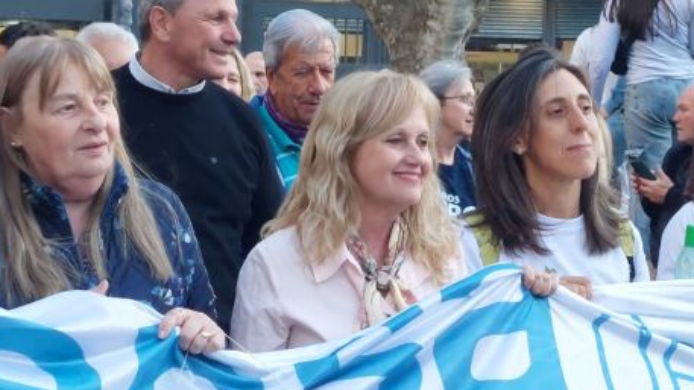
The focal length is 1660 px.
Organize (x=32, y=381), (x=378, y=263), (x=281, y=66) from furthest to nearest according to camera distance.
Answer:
(x=281, y=66)
(x=378, y=263)
(x=32, y=381)

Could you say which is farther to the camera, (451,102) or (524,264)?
(451,102)

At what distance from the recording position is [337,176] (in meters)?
4.64

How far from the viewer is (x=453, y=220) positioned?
4.97 metres

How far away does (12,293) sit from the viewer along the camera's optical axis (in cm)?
405

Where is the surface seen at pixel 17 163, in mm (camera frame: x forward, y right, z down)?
(4226, -840, -81)

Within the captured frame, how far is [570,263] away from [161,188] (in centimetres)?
127

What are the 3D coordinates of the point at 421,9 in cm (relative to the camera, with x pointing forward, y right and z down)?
(1402, 63, -157)

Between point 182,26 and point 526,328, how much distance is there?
1783 mm

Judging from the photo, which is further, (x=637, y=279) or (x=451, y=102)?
(x=451, y=102)

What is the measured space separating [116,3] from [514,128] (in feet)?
47.0

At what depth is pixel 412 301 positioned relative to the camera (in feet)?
15.0

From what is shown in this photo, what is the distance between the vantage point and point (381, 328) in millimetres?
4201

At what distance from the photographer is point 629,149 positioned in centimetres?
937

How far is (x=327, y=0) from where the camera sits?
24908 mm

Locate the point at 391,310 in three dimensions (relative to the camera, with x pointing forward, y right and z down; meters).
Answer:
(4.50, 0.12, 0.31)

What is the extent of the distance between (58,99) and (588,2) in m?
22.4

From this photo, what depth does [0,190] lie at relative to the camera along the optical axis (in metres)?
4.15

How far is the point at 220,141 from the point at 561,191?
1151 millimetres

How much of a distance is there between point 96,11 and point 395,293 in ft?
49.1

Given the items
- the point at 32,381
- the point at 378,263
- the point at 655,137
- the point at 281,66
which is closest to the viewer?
the point at 32,381

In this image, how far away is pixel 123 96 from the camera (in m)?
5.50

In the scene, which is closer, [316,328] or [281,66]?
[316,328]
